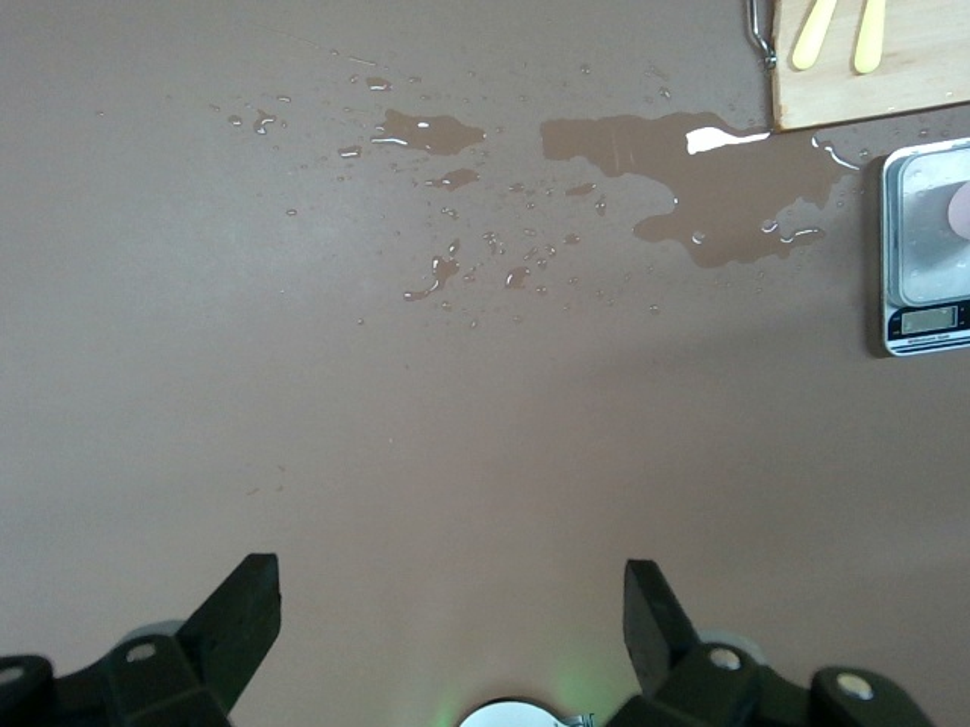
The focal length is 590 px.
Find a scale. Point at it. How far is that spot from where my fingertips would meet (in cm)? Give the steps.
Where the fingertips would meet: pixel (452, 591), depth ≈ 16.4 cm
Scale: pixel (928, 174), depth ≈ 54.0 cm
Forward = object depth − fingertip depth = 54.0 − 16.4 = 37.6 cm
Right of the fingertips ≈ 41.7 cm
Down from the fingertips ≈ -24.3 cm
Total distance = √(forward² + right² + down²) = √(37.6² + 41.7² + (-24.3)²) = 61.2 cm
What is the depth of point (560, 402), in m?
0.630
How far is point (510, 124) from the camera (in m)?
0.569
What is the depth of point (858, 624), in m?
0.684
